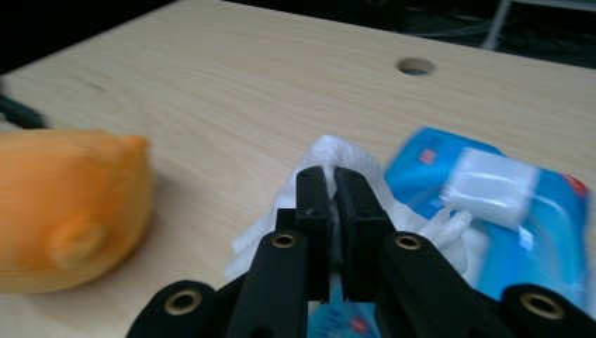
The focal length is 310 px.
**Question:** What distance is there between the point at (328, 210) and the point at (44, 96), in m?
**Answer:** It's about 0.526 m.

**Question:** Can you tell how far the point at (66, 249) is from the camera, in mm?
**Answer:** Estimated at 178 mm.

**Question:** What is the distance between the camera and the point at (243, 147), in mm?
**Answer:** 317 mm.

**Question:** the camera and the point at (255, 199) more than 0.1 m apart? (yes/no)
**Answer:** yes

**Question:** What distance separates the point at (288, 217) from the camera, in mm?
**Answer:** Maybe 84 mm.

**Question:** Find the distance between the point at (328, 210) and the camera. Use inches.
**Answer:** Somewhere near 3.0 in.

